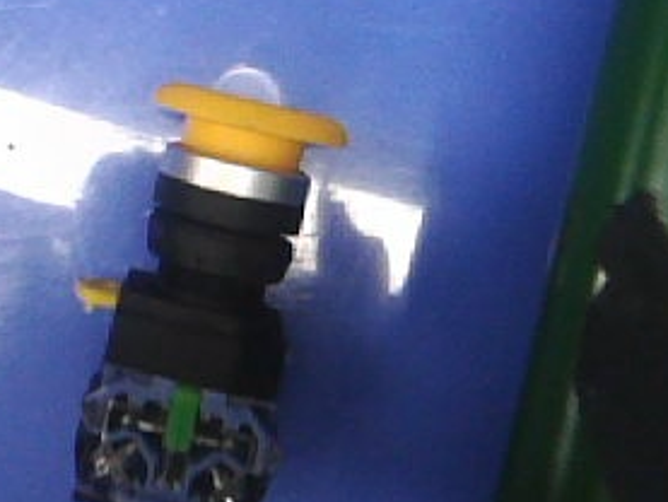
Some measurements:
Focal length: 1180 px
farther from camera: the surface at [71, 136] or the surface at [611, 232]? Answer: surface at [71, 136]
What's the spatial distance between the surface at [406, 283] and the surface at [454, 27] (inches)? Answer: 2.1
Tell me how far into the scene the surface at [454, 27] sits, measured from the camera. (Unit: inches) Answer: 9.9
